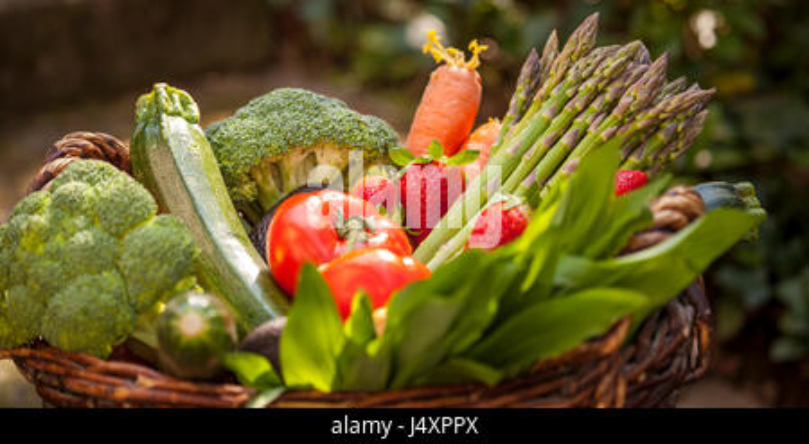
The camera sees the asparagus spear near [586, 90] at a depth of 0.70 m.
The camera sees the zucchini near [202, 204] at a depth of 0.68 m.
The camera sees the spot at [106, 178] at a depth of 0.63 m.
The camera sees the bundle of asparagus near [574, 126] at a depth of 0.70 m.
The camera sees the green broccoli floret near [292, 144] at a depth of 0.73 m.
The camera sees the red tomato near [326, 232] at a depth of 0.65 m.
